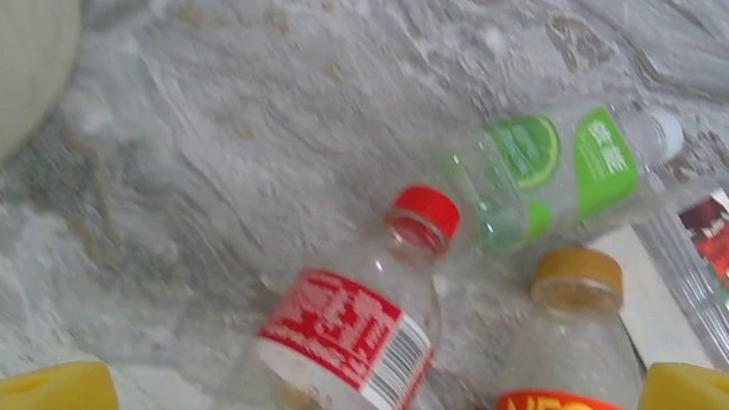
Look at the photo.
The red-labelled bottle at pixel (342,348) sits 3.2 in from the gripper's fingertips.
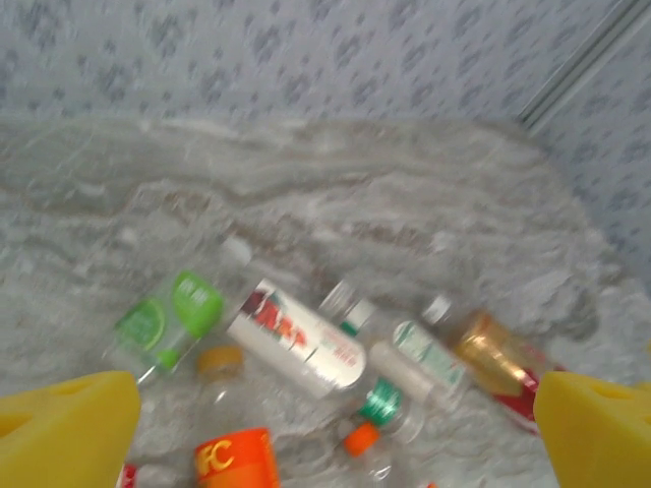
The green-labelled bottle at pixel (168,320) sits 10.4 in from the gripper's fingertips.
